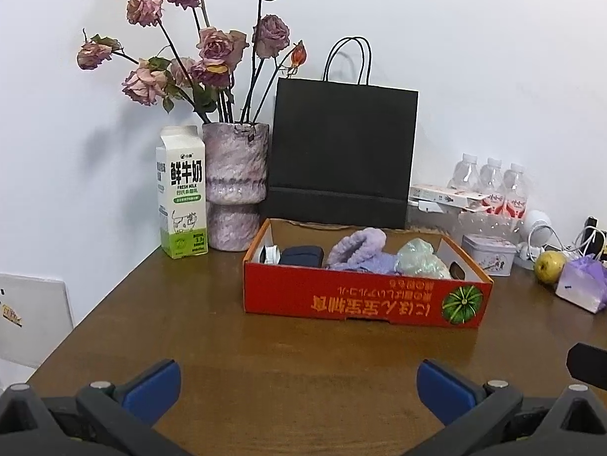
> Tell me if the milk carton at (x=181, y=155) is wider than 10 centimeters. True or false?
false
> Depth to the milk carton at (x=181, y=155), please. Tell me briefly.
I'd say 57.6 centimeters.
